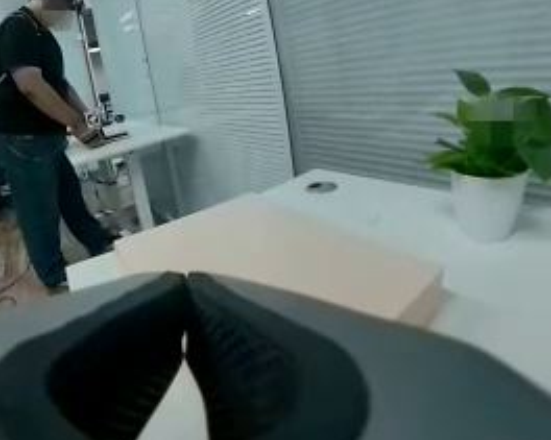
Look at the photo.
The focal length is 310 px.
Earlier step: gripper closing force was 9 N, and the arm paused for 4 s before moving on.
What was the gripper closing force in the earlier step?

9 N

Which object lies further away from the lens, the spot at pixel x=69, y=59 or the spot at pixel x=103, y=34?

spot at pixel x=69, y=59

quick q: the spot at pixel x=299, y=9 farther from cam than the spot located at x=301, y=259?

Yes.

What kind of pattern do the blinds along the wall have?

Horizontal stripes

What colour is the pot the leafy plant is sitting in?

White

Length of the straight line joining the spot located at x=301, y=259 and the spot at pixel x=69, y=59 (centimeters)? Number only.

390.3

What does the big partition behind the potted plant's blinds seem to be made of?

Glass

